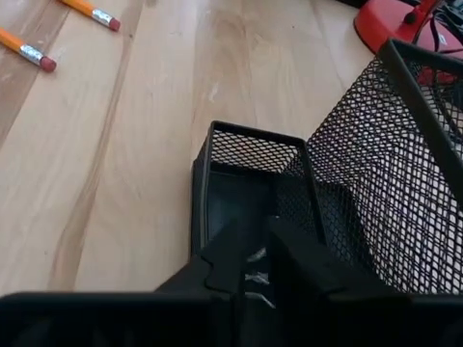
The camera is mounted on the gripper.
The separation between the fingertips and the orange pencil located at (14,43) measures 180mm.
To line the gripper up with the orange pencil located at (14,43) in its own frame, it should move 134mm to the left and 64mm up.
